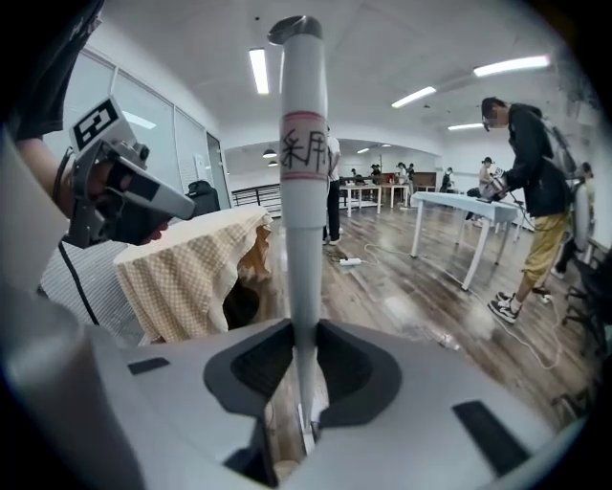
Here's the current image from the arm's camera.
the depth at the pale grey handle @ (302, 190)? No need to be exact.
Close to 7 centimeters.

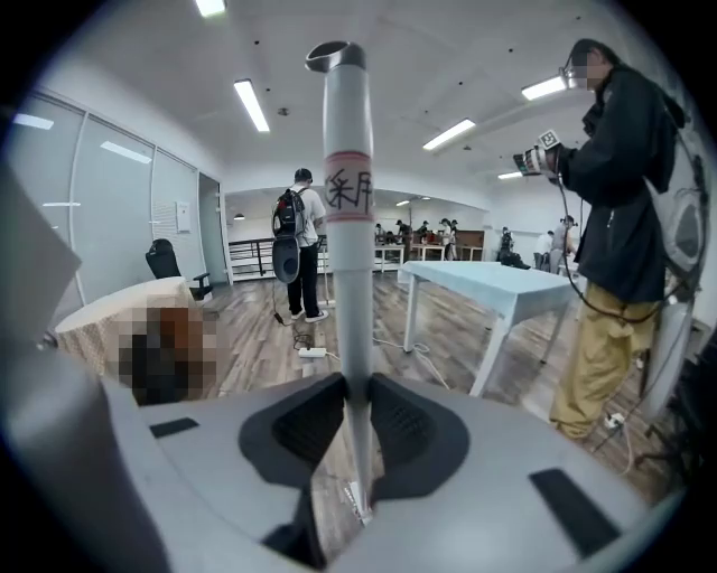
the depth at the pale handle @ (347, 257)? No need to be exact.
Close to 9 centimeters.

